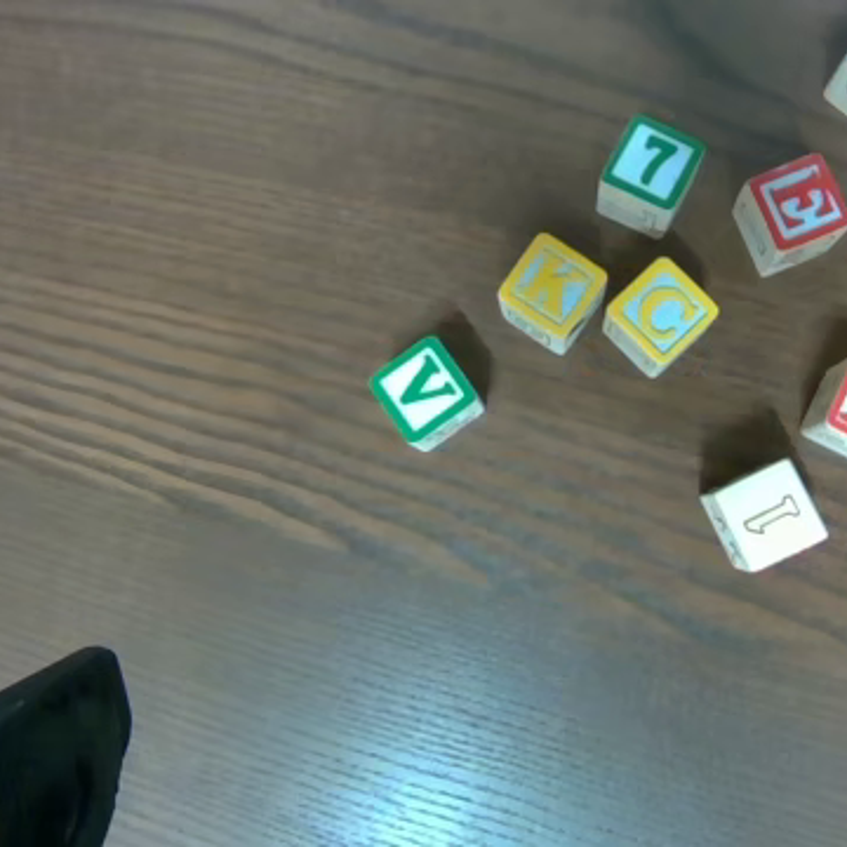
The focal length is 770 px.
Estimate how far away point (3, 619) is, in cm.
30.9
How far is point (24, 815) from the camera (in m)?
0.081
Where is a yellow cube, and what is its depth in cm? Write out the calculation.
Pixel: (662, 314)
Edge pixels: (629, 288), (688, 346)
Apparent size = √((688 − 629)² + (346 − 288)²) = 83 px
Real size ≈ 2.9 cm
Distance = focal length × real size / apparent size = 770 × 2.9 / 83 = 26.9 cm
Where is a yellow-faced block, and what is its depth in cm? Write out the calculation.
Pixel: (551, 290)
Edge pixels: (525, 333), (577, 255)
Apparent size = √((577 − 525)² + (333 − 255)²) = 94 px
Real size ≈ 3.4 cm
Distance = focal length × real size / apparent size = 770 × 3.4 / 94 = 27.9 cm
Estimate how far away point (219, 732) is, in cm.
29.7
